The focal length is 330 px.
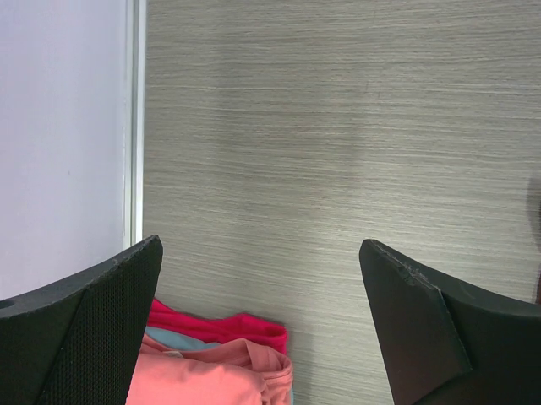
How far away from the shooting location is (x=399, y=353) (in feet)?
0.359

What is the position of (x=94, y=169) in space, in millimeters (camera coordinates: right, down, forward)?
(-224, -45, 416)

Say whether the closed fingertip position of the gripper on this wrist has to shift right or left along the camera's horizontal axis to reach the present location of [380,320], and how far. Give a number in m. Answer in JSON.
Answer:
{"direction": "right", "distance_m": 0.045}

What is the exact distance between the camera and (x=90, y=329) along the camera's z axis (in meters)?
0.088

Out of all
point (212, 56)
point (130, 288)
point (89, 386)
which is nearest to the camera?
point (89, 386)

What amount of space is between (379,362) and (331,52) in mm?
354

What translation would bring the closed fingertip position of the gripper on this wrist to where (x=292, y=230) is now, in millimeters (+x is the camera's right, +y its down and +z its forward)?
(29, 13, 240)

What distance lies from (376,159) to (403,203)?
0.056m

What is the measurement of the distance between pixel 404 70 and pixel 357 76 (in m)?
0.048

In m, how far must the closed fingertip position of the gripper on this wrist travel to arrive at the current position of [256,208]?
0.247

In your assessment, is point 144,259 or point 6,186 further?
point 6,186

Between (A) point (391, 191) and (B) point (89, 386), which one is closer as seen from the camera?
(B) point (89, 386)

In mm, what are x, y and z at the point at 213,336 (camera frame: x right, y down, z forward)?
(-72, 163, 409)

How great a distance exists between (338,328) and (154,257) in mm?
307

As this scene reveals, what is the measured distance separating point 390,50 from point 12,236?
427 millimetres

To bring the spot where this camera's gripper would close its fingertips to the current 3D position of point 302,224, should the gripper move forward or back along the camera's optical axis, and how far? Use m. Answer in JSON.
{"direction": "forward", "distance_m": 0.236}

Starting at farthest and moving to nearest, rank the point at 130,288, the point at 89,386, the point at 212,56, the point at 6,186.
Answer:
the point at 212,56
the point at 6,186
the point at 130,288
the point at 89,386

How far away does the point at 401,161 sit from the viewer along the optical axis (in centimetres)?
35.3

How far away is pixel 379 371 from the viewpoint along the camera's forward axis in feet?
1.261

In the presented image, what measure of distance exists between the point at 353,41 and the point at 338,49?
17mm

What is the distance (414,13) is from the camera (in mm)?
333

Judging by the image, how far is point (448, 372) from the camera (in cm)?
8.0

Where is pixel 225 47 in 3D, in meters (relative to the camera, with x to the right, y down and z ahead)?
(-0.053, -0.182, 0.382)

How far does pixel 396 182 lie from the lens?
35.6 cm

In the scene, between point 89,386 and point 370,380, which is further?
point 370,380

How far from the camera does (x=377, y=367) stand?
384 millimetres

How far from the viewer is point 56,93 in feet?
1.153
